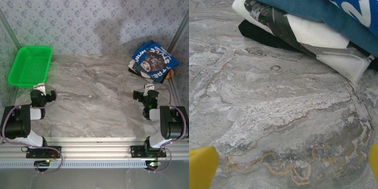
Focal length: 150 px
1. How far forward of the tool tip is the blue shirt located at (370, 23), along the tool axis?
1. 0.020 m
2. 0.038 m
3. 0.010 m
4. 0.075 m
4
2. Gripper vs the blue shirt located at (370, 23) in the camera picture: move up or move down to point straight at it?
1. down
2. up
2
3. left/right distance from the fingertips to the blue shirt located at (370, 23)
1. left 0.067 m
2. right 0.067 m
2
